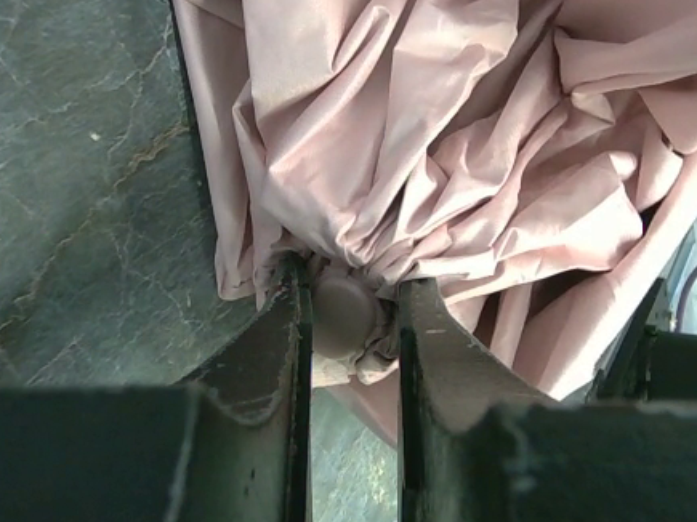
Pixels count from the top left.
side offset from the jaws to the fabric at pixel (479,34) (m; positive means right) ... 0.026
